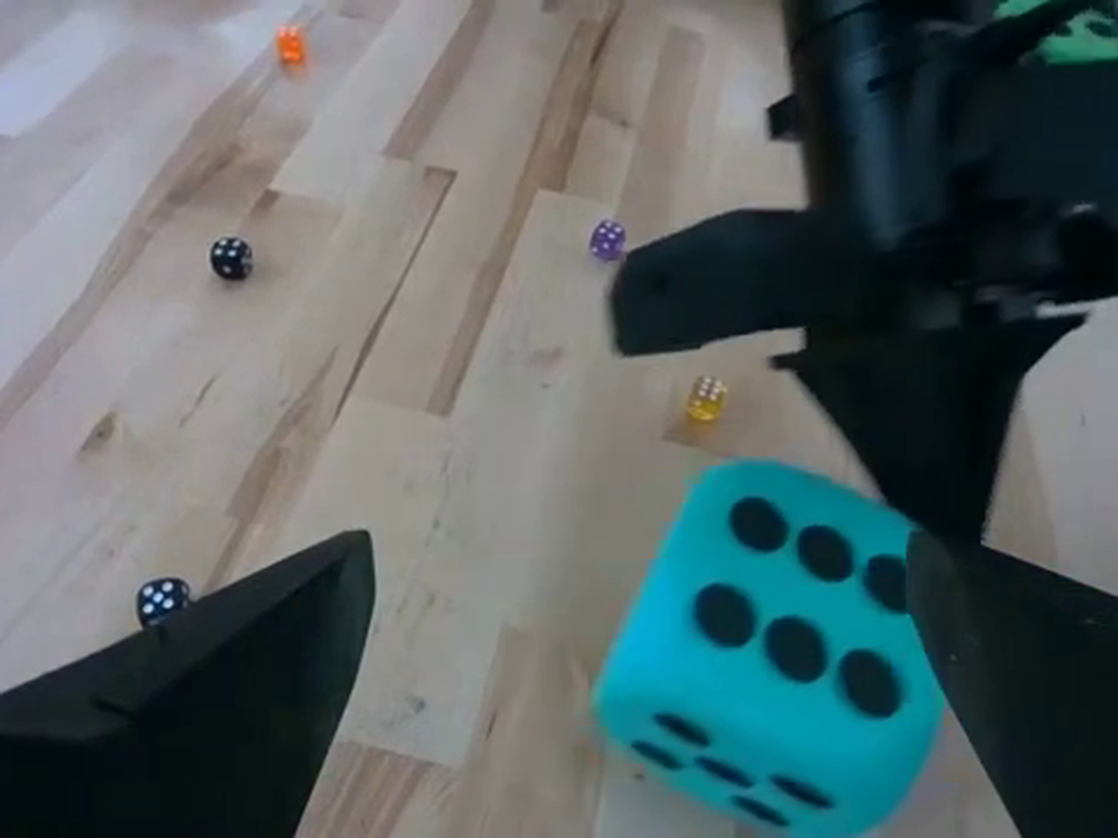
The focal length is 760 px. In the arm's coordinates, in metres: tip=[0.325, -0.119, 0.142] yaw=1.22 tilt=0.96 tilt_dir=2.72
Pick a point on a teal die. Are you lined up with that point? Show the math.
Teal die: pixel (765, 694)
Where the gripper would land if lowered straight down: (556, 769)
Gap right in the picture ~ 0.045 m
Gap up in the picture ~ 0.005 m
Picture right, in the arm's axes = (cos(yaw), sin(yaw)) = (cos(1.22), sin(1.22)) = (0.344, 0.939)
Picture up, in the arm's axes = (-sin(yaw), cos(yaw)) = (-0.939, 0.344)
Move = gap right * picture right + gap up * picture up = 0.045 * (0.344, 0.939) + 0.005 * (-0.939, 0.344) = (0.011, 0.044) m
New position = tip + move = (0.325, -0.119) + (0.011, 0.044) = (0.336, -0.075) m
Length of the move = sqrt(0.011**2 + 0.044**2) = 0.045 m
Lined up (within 0.02 m)? 0.045 >= 0.02, so no
